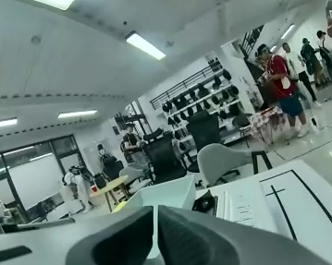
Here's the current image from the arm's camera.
I'd like to know how much farther the point at (128, 92) is than the point at (95, 200) from where the camera is. Give it in centimeters.
145cm.
quick q: the point at (136, 71) under 200cm from the cam? Return a boolean.
False
Where along the depth axis is the point at (109, 112), counting from the camera in centimeters?
432cm.
Distance of the point at (45, 186) from the lens in centimeters?
305cm.
